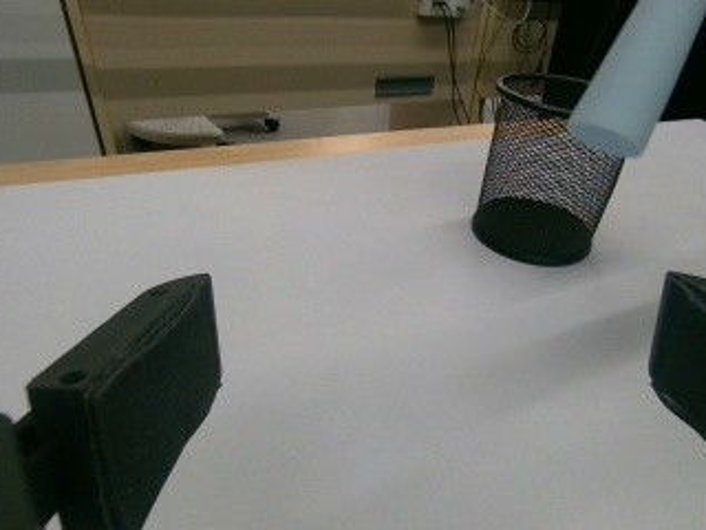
the point at <429, 80> z distance from camera = 153 centimeters
cup position in the image = <546, 166>
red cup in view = no
